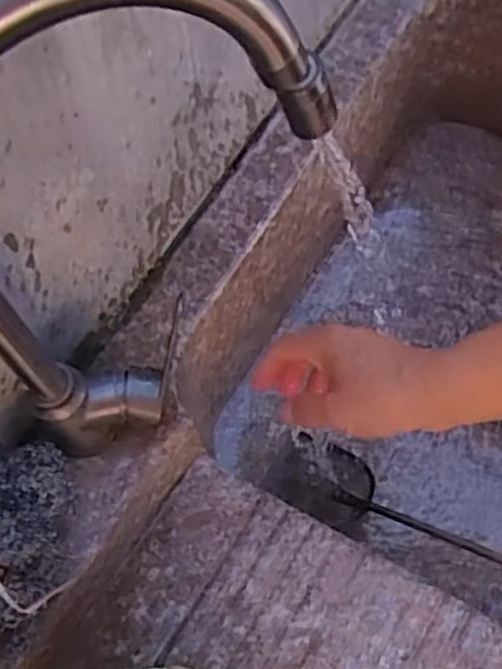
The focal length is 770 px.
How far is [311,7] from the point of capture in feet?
2.105

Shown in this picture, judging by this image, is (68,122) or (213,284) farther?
(213,284)

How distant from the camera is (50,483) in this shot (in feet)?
1.623

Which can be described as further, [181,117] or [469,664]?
[181,117]

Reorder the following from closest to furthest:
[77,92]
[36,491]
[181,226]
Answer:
[77,92] → [36,491] → [181,226]

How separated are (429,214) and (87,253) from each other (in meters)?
0.405

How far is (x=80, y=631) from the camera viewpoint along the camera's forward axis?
55.6 cm

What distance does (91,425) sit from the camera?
1.685ft

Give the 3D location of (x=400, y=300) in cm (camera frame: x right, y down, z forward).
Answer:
(14.8, -3.1, 76.9)

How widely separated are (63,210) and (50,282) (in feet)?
0.154

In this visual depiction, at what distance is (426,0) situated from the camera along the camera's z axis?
70.5 centimetres

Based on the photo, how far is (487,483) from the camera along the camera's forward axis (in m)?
0.679

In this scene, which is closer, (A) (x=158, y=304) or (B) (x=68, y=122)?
(B) (x=68, y=122)

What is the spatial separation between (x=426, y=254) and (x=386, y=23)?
0.212m

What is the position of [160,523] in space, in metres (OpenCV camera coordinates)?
(-0.070, 0.147, 0.583)

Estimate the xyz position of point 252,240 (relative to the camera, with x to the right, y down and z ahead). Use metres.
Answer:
(0.002, -0.069, 0.614)

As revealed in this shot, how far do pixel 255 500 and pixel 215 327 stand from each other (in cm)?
14.0

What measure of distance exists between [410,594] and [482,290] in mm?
355

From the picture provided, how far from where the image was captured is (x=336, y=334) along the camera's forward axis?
489 mm

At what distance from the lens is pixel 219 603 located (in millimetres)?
546

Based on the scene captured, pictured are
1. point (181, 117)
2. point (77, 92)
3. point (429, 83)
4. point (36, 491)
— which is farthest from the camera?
point (429, 83)

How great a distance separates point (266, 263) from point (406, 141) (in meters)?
0.283

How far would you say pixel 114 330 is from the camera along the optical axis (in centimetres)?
58.8
